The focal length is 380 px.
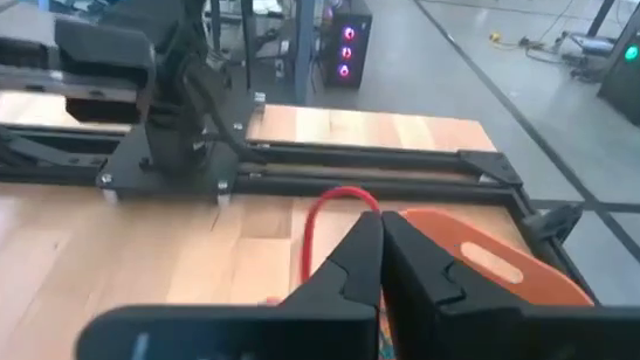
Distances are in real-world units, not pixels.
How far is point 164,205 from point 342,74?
7.308 ft

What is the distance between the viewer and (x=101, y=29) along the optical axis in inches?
5.93

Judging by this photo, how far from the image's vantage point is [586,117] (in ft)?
8.268

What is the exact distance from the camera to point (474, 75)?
289.1cm

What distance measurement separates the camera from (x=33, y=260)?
318 mm

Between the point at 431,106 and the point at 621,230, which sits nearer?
the point at 621,230

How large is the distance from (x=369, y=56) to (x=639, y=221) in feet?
6.724

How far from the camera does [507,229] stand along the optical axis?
0.391 meters

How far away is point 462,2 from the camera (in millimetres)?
4452

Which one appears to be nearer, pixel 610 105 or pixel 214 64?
pixel 214 64

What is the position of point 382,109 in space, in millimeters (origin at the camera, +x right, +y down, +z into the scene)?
(381, -434, 2302)

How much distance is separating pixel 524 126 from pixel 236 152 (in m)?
2.381

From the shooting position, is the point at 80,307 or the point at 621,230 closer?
the point at 80,307

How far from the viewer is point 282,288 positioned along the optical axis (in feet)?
1.038

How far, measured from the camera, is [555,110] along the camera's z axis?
255.1 centimetres

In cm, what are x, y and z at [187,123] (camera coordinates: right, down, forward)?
(-12.1, -5.2, 35.4)

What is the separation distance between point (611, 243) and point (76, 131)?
75.37 inches
